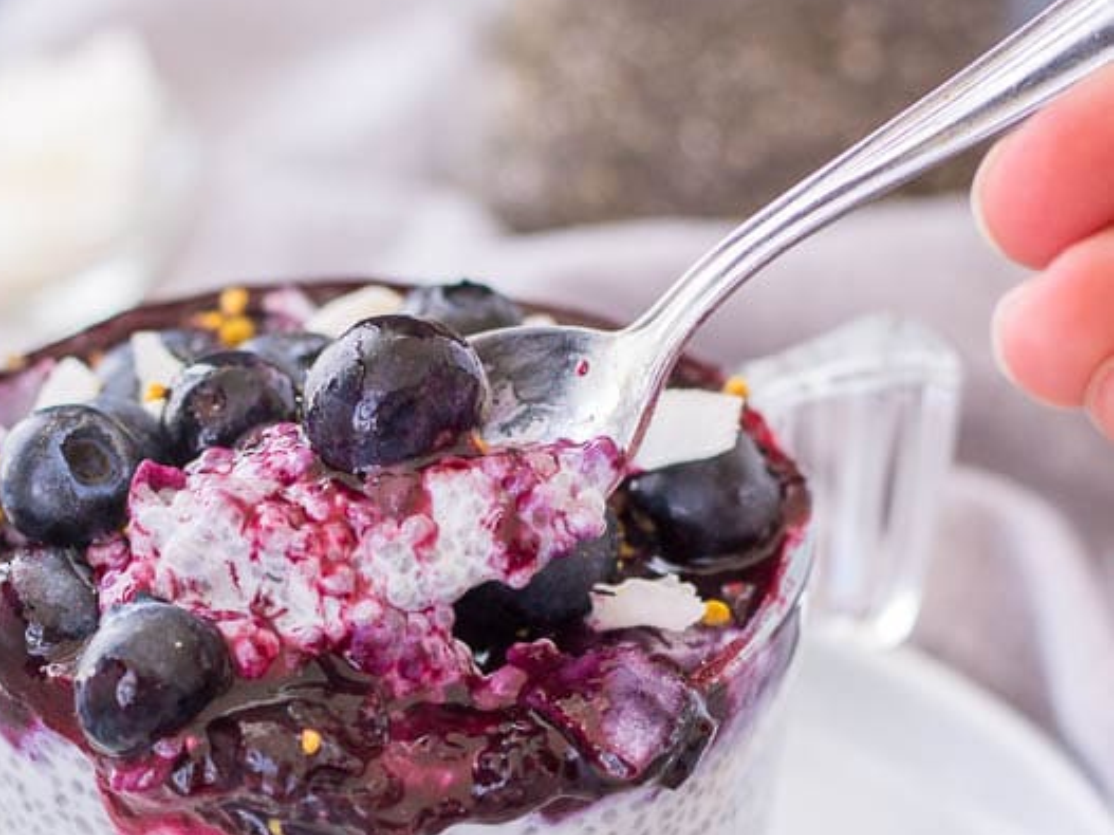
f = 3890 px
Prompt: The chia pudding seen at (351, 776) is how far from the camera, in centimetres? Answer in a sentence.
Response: The chia pudding seen at (351, 776) sits about 32.4cm away.

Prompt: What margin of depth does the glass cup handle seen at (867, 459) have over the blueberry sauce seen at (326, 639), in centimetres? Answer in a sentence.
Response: The glass cup handle seen at (867, 459) sits 8.1cm further back.

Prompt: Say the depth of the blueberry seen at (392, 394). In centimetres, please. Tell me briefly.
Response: Around 32.9cm.

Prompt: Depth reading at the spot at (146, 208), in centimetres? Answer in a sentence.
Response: It's about 54.4cm away.

